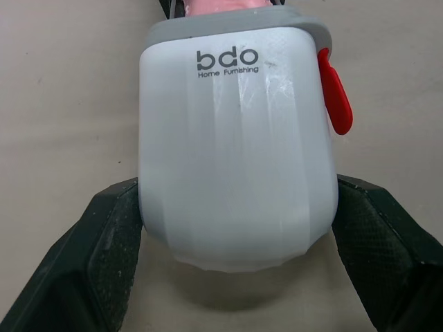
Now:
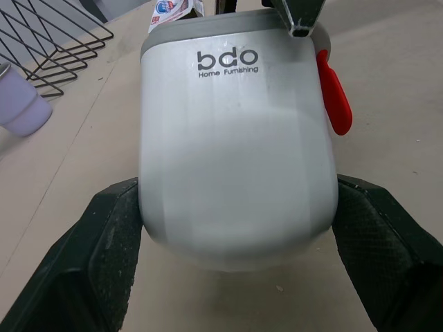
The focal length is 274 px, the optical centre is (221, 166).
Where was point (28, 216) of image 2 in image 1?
out of view
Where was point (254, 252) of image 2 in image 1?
moved
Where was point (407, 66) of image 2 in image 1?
out of view
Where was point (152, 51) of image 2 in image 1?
moved
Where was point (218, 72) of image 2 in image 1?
moved
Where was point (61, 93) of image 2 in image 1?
out of view
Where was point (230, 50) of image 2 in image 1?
moved
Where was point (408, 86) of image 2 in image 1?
out of view
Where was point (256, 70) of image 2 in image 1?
moved
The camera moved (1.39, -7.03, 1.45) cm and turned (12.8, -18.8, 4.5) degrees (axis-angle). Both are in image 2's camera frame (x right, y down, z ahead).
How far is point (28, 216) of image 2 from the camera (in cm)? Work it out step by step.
Match in image 1: out of view, so can't triangulate
Depth by eye ≈ 26.2 cm
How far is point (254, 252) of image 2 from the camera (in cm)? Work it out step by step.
Match in image 1: it moved, so can't triangulate
Depth by eye ≈ 7.9 cm
